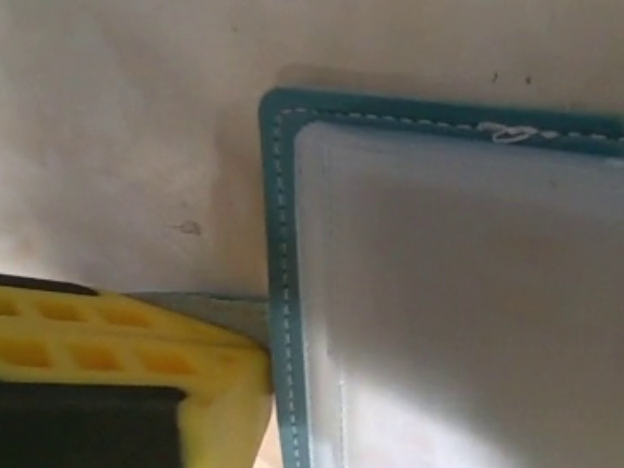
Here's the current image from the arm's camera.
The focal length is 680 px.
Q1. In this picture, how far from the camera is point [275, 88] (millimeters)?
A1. 117 millimeters.

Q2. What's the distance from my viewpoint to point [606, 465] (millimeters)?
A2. 89 millimeters.

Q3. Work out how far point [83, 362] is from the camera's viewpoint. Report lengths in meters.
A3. 0.106 meters.

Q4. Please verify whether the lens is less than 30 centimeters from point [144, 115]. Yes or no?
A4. Yes.

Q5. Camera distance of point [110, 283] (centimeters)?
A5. 16.6 centimeters.

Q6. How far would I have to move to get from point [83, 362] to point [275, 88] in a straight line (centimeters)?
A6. 5.4 centimeters.

